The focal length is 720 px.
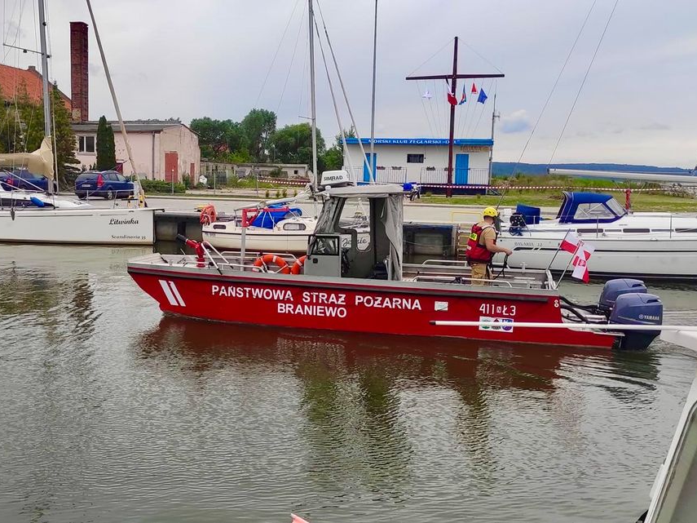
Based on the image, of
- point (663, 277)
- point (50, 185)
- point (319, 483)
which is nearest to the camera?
point (319, 483)

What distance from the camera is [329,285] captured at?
10.8 m

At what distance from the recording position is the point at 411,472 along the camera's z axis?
21.5 ft

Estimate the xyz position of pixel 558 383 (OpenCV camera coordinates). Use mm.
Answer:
(2717, 1568, 9199)

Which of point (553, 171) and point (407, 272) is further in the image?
point (553, 171)

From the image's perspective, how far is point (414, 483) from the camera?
249 inches

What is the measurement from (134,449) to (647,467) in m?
4.84

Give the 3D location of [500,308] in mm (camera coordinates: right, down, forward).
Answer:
(2189, 667, 10243)

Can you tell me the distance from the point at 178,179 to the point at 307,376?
38149 mm

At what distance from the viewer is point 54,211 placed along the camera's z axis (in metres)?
22.9

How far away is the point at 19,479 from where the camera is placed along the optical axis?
632 cm

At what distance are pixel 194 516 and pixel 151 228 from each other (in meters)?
18.2

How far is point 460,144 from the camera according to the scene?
1553 inches

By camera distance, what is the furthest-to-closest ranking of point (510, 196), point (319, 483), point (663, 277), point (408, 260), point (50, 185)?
1. point (510, 196)
2. point (50, 185)
3. point (408, 260)
4. point (663, 277)
5. point (319, 483)

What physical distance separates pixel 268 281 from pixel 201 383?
2435 millimetres

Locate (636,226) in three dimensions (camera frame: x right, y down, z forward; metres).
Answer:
(7.28, -0.89, 17.98)

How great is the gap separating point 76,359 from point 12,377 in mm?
1031

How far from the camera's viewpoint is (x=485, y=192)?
127 feet

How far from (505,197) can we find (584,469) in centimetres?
2887

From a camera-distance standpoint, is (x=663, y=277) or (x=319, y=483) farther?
(x=663, y=277)

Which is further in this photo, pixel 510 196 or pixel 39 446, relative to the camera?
pixel 510 196

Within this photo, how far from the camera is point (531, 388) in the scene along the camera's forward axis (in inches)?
354

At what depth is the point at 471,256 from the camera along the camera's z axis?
1107 cm
